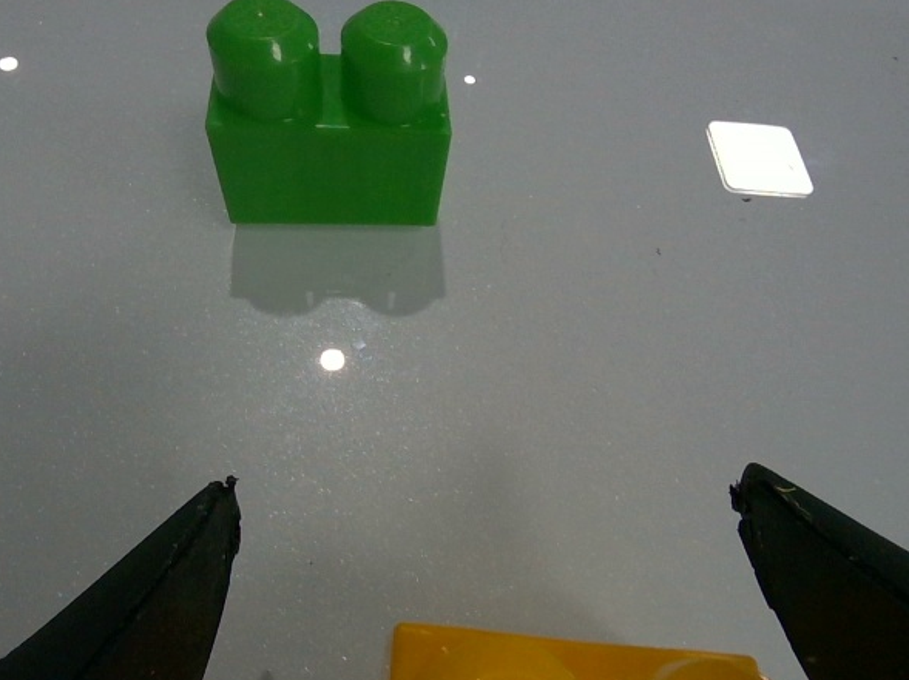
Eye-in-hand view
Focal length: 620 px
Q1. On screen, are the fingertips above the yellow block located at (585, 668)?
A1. yes

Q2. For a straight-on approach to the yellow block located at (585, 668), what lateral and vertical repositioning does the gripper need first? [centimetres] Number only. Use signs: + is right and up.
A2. (1.7, -1.9)

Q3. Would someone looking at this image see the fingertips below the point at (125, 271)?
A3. yes

